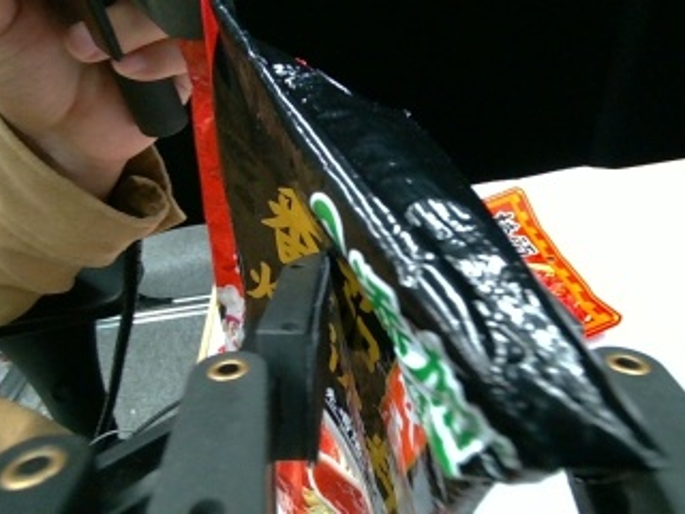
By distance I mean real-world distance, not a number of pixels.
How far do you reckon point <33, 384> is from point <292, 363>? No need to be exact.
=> I'd say 19 in.
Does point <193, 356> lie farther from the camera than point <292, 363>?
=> yes
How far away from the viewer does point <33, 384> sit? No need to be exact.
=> The camera is 18 in from point <33, 384>.
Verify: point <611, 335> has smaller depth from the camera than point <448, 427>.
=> no
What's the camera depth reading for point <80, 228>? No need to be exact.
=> The camera is 11 in from point <80, 228>.
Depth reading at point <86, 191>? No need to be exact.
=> Roughly 10 in from the viewpoint.
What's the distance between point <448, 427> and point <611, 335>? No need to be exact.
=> Close to 12 in.
